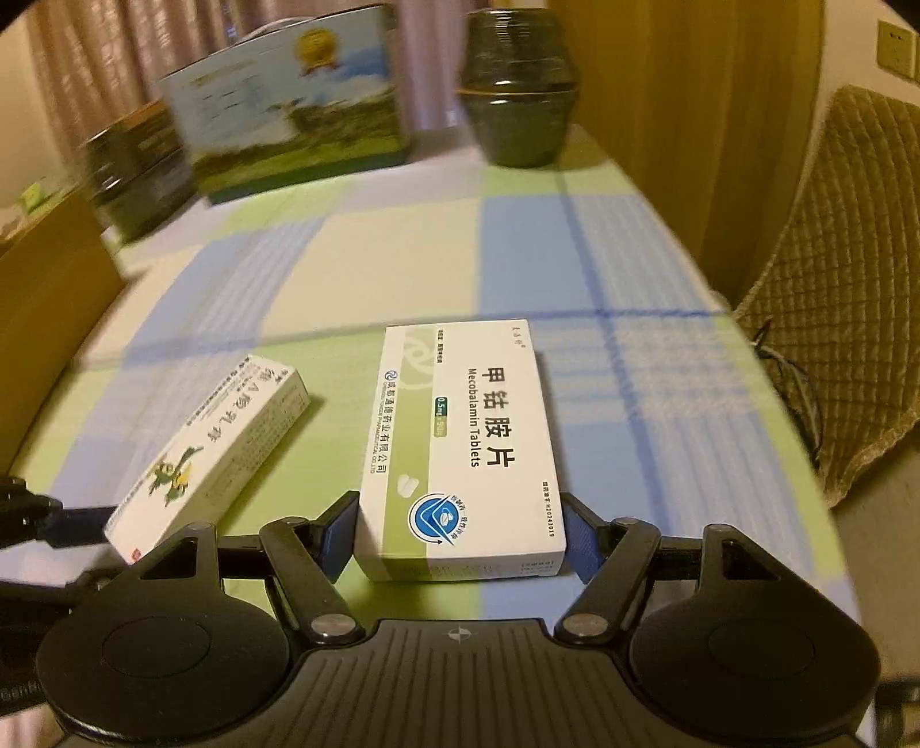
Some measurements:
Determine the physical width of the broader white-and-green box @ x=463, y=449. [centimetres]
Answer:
6.3
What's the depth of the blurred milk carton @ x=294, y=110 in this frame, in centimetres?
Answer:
37.4
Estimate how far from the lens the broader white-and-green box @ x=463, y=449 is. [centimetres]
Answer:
14.3
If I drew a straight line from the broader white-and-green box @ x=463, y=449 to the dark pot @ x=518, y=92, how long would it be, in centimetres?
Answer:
35.9
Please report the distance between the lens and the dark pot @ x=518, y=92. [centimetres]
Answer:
32.6
